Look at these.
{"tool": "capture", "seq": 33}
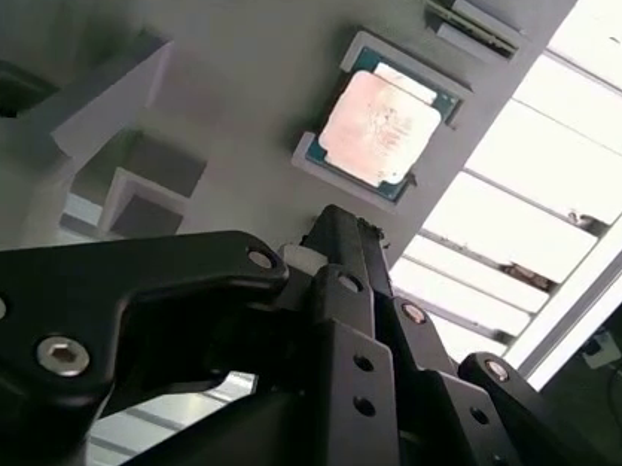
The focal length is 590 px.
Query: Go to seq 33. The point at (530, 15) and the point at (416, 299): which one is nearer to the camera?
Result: point at (530, 15)
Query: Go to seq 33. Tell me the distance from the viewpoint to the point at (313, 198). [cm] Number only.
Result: 29.2
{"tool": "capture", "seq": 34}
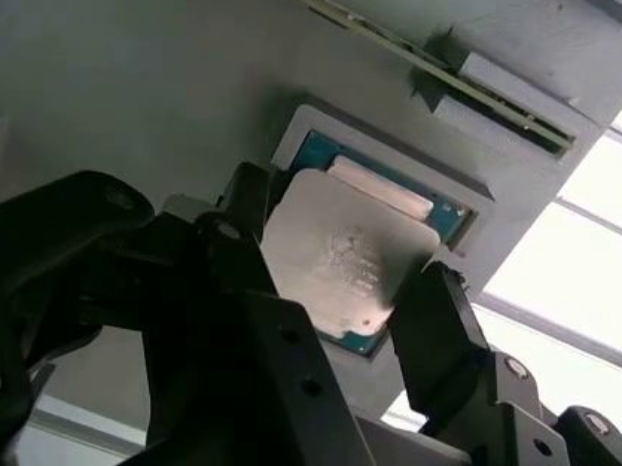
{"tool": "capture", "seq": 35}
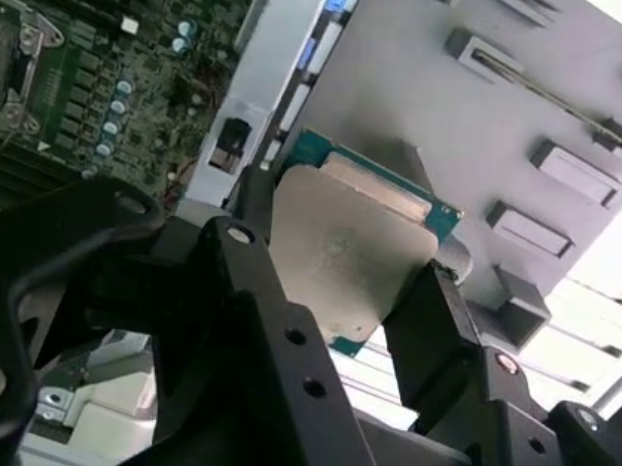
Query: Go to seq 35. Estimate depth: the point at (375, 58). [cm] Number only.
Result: 35.3
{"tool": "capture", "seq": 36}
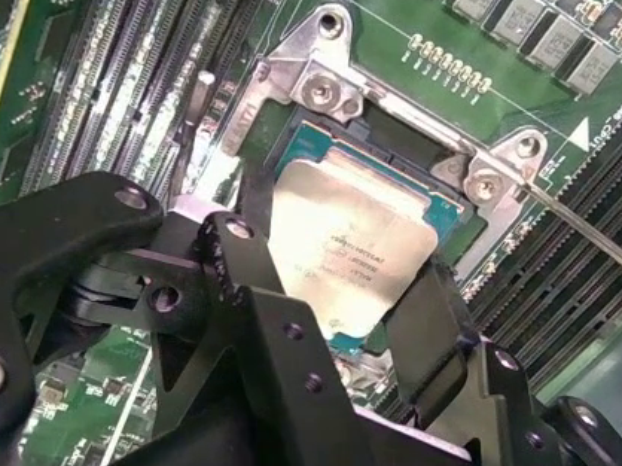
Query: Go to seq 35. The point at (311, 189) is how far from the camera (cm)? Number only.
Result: 13.7
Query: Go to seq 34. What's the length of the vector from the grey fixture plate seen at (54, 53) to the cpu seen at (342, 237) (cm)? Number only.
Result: 8.7
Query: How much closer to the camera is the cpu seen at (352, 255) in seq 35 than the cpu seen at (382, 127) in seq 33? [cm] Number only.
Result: 11.3
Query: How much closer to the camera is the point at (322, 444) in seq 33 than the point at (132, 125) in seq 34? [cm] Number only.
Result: 8.7
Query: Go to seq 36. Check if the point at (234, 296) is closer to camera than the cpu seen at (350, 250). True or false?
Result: True.
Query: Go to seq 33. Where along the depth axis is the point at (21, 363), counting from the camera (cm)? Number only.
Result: 6.6
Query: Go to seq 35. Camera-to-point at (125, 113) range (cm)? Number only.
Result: 35.2
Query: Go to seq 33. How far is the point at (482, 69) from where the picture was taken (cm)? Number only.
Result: 25.9
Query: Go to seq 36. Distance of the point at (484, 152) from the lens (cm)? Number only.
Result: 14.4
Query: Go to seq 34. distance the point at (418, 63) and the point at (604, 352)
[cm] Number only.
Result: 13.0
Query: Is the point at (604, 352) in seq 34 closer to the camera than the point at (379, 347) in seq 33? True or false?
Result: False.
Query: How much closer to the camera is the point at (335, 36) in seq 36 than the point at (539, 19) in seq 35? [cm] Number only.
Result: 18.7
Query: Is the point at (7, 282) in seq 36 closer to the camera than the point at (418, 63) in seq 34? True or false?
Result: True.
